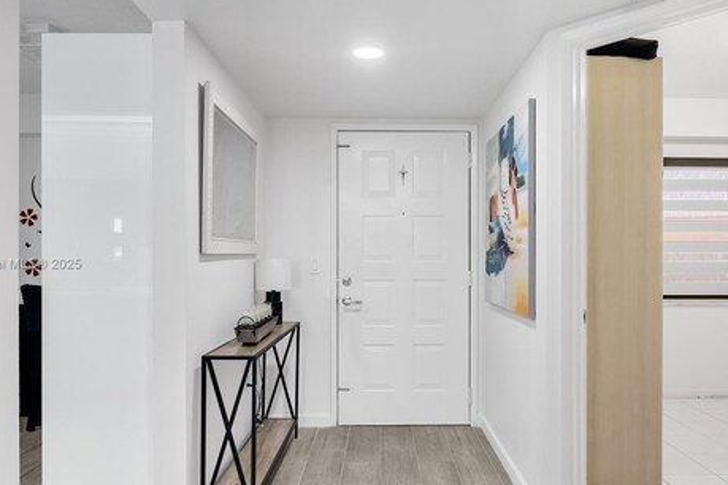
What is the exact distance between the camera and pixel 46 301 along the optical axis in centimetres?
268

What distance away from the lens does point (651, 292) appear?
2.87 m

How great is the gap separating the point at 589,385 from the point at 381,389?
183 cm

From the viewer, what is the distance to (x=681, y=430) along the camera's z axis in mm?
4043

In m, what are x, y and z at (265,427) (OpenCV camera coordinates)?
(-0.66, 1.25, 3.81)

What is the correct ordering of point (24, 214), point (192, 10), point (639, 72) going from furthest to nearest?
1. point (24, 214)
2. point (639, 72)
3. point (192, 10)

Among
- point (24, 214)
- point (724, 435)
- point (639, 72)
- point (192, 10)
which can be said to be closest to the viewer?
point (192, 10)

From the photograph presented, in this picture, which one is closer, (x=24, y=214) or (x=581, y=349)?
(x=581, y=349)

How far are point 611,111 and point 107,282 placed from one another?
264 cm

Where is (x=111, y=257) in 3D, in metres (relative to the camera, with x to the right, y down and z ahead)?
(-1.18, 0.07, 2.70)

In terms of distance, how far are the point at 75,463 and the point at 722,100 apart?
17.9ft

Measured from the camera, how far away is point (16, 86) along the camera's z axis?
1.78m

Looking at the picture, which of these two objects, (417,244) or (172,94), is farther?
(417,244)

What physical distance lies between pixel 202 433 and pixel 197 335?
1.50 feet

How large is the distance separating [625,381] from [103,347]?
2597mm

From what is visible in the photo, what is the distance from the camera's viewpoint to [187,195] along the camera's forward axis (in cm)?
258

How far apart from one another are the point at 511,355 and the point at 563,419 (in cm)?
81

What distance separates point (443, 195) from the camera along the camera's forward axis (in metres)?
4.35

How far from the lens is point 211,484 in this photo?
2689 mm

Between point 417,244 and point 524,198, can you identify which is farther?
point 417,244

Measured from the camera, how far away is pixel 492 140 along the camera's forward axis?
3.78 m

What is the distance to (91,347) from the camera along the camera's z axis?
2678 millimetres

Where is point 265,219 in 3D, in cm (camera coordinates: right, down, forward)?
(-74, -17, 434)
